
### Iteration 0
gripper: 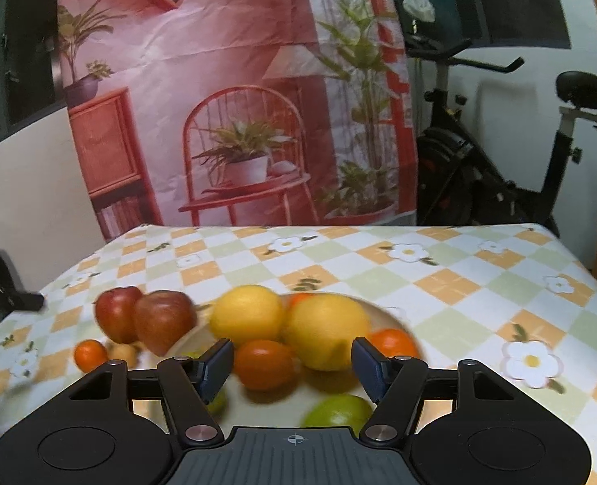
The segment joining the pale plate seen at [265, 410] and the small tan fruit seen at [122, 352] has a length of 15 cm.
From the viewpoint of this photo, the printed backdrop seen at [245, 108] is 92 cm away.

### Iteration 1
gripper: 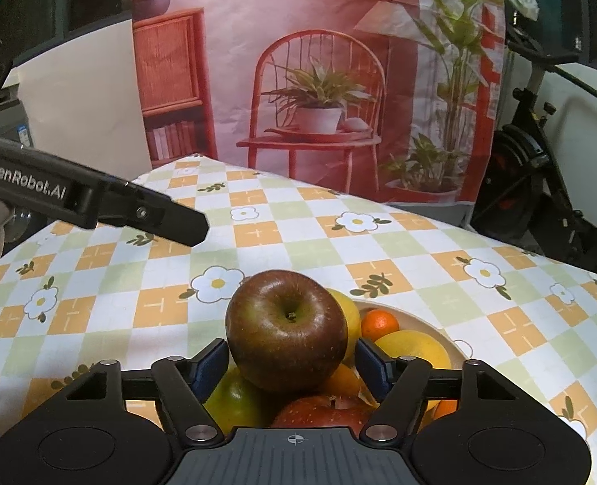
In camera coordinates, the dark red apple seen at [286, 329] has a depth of 12 cm.
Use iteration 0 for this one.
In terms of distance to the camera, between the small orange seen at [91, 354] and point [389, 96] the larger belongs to point [389, 96].
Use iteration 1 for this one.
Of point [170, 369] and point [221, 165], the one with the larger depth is point [221, 165].
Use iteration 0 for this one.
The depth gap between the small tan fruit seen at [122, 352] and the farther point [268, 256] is 19 cm.
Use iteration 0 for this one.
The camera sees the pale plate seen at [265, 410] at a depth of 19 cm.
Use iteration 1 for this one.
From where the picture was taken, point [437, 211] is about 116 cm away.
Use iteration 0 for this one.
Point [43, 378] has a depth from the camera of 23 cm.
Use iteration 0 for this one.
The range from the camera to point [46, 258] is 101 cm.
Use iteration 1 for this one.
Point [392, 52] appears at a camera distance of 80 cm.
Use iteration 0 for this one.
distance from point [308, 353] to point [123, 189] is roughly 89 cm
